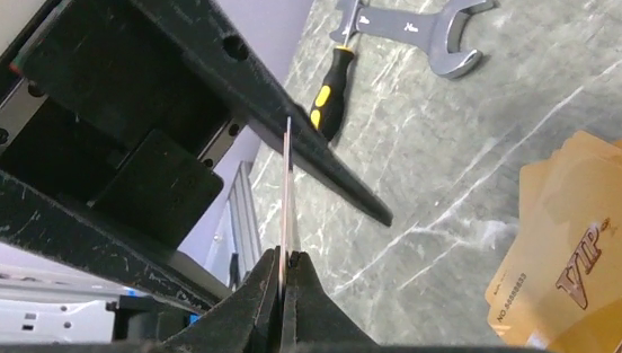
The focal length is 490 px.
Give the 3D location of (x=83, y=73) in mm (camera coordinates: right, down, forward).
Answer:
(-74, -33, 159)

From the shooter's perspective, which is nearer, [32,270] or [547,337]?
[547,337]

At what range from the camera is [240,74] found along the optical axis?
0.167 metres

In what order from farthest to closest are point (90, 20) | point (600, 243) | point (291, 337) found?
point (600, 243)
point (90, 20)
point (291, 337)

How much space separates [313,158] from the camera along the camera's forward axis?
17.0cm

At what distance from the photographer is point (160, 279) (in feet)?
0.536

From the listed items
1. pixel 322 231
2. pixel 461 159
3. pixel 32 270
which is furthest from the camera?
pixel 32 270

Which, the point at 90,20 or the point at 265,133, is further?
the point at 265,133

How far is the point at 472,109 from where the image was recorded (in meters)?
0.264

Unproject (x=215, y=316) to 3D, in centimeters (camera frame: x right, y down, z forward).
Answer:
(-1.8, 2.6, 9.0)

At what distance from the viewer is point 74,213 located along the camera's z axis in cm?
15.7

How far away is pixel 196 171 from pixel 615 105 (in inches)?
6.53

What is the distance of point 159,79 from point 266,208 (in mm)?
402

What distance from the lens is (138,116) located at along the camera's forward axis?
177 mm

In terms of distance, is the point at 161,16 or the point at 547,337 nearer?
the point at 161,16

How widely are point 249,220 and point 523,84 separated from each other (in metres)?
0.441

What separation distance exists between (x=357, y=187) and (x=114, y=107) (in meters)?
0.089

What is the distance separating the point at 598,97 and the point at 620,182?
0.039 meters

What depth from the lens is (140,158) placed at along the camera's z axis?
0.183 meters

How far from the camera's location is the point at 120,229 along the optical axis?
0.171 metres

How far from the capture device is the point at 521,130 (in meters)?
0.230

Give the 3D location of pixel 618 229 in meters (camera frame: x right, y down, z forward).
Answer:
(0.109, 0.019, 0.172)

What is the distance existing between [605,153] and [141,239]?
6.92 inches
